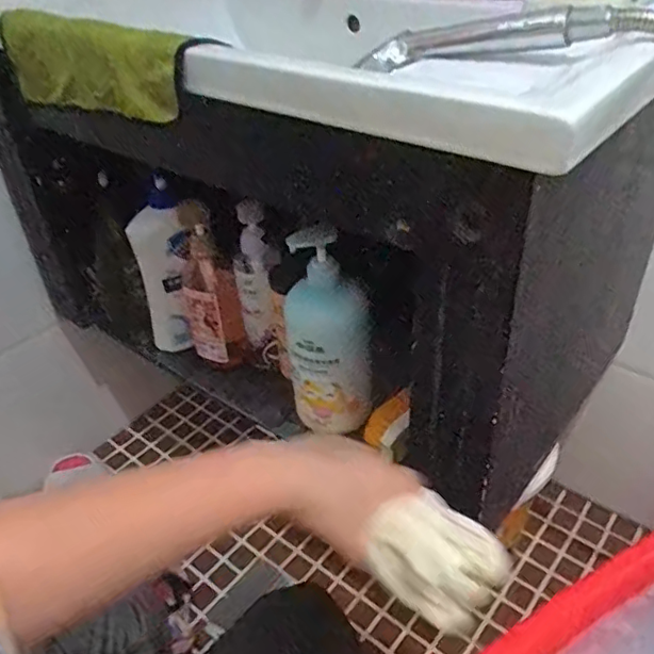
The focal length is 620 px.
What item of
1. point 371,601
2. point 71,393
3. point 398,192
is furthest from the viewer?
point 71,393

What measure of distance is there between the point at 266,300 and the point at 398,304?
19.7 centimetres

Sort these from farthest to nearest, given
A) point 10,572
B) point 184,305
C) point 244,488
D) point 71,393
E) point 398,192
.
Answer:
point 71,393 → point 184,305 → point 398,192 → point 244,488 → point 10,572

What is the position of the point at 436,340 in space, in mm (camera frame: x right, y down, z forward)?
(127, 15, 725)

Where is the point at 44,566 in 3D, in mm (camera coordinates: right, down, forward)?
(-160, 136, 354)

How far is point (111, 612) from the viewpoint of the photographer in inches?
29.17

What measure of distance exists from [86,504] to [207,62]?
356 mm

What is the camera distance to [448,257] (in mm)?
674

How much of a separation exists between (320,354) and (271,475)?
10.44 inches

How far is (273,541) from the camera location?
1070mm

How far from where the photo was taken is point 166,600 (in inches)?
34.19

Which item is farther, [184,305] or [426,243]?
[184,305]

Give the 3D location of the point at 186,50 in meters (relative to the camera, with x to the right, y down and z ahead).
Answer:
(-0.109, -0.216, 0.488)

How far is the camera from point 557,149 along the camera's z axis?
0.333m

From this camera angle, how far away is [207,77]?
0.531 metres

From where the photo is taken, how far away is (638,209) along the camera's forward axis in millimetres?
762

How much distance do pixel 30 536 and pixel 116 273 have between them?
715mm

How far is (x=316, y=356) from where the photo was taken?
2.261 feet

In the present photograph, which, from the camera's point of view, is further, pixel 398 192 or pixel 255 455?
pixel 398 192

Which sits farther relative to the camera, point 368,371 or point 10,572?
point 368,371

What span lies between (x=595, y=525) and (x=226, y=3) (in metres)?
1.074

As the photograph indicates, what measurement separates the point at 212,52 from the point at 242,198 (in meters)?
0.256

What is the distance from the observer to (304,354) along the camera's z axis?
0.695 metres
